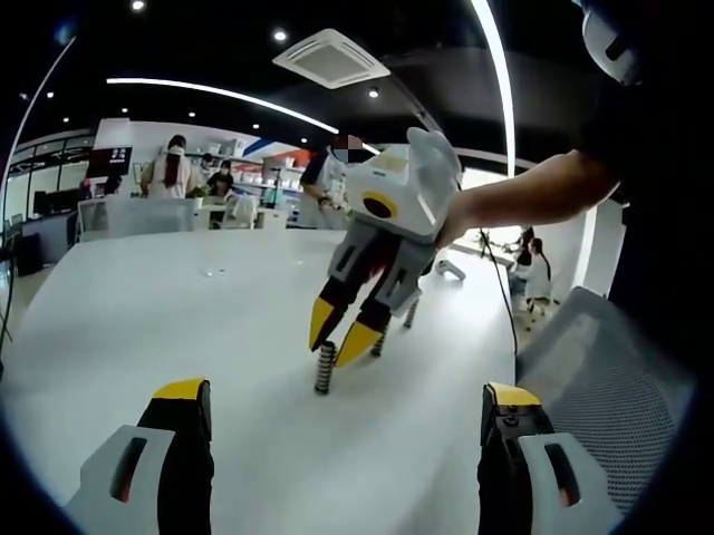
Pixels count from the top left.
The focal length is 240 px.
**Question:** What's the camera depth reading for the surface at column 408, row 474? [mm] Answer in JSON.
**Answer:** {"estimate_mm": 130}

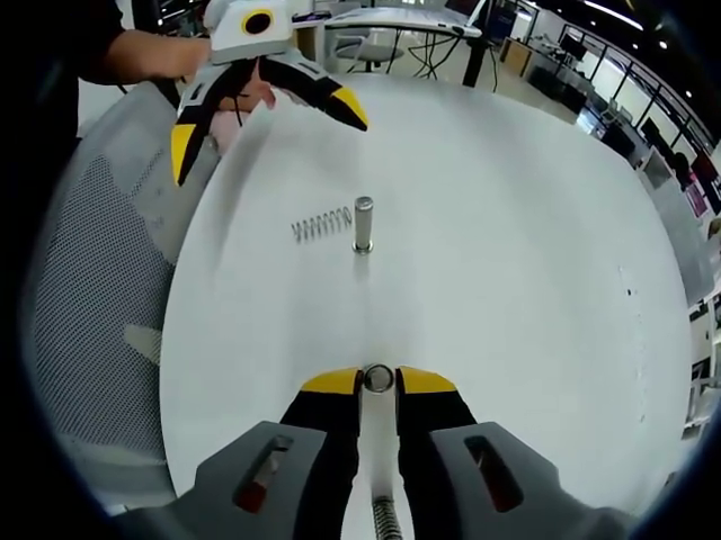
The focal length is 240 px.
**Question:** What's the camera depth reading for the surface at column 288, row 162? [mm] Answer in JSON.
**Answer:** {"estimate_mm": 246}

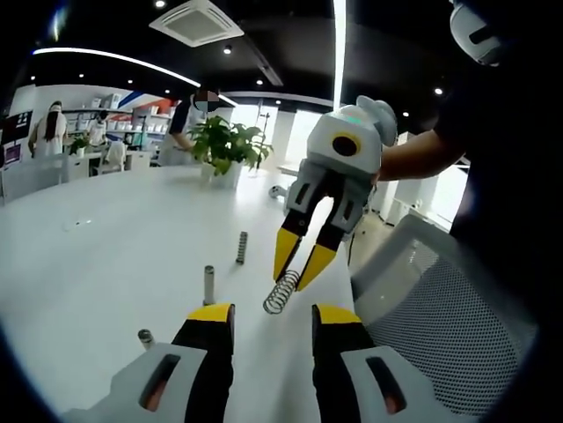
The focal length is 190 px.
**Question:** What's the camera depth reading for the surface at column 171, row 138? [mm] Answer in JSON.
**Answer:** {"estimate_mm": 1202}

